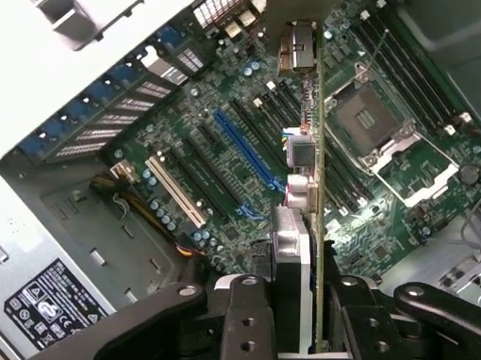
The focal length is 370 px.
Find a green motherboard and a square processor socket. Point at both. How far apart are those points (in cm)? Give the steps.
Green motherboard: pixel (212, 134), depth ≈ 37.5 cm
Square processor socket: pixel (361, 115), depth ≈ 38.4 cm
Gap across the image ≈ 15.4 cm
Depth gap = 38.4 - 37.5 = 0.9 cm
Total distance = √(gap across the image² + depth gap²) = √(15.4² + 0.9²) = 15.4 cm
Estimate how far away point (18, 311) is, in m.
0.24
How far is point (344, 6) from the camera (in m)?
0.38
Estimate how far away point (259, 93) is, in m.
0.36
